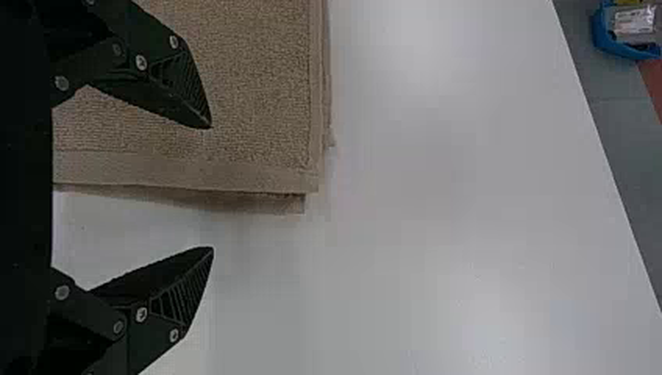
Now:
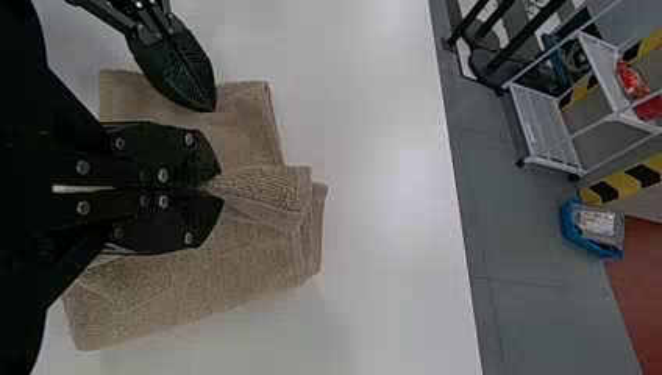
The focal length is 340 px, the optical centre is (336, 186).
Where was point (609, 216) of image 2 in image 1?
[648, 10]
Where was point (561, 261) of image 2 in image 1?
[593, 74]
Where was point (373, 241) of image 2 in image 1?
out of view
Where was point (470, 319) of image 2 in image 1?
[552, 15]
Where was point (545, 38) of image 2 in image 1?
out of view
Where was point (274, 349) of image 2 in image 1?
[359, 48]
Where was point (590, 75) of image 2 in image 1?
out of view
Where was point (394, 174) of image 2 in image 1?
out of view
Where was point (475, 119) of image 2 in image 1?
out of view
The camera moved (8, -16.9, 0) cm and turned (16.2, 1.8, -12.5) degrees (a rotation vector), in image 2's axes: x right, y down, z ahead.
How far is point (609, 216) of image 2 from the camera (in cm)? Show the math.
In image 1: (648, 10)
Lens distortion: small
With the camera's turn undone = (648, 10) rotated by (-16.2, -1.8, 12.5) degrees = (626, 182)
Disparity in y = 182 - 216 = -34 px
Pixels from centre = 182 - 186 = -4 px
Depth = (focal length * move down - pixels from centre * move ahead) / disparity = (340 * (-16.9) - (-4) * 0) / (-34) = (-5746 - 0) / (-34) = -5746 / (-34) = 169.0 cm
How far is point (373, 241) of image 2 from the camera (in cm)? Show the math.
In image 1: out of view, so can't triangulate
Depth by eye ≈ 37.8 cm
